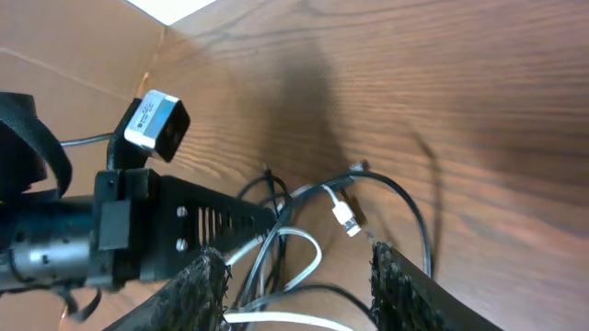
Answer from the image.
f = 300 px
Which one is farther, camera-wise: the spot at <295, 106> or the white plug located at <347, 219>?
spot at <295, 106>
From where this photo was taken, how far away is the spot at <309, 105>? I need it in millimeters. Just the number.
336
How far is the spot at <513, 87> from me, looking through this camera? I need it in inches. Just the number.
8.1
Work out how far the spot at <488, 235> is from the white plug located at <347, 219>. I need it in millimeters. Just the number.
100
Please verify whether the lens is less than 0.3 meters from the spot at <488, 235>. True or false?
True.
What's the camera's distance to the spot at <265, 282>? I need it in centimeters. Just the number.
30.4
